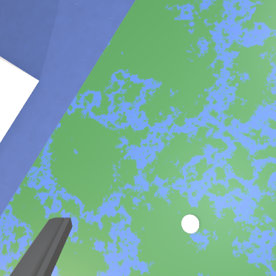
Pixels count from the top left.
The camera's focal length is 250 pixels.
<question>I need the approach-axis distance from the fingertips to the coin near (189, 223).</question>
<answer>13cm from the fingertips.</answer>
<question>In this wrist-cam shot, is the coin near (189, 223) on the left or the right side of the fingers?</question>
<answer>It's right for the coin near (189, 223).</answer>
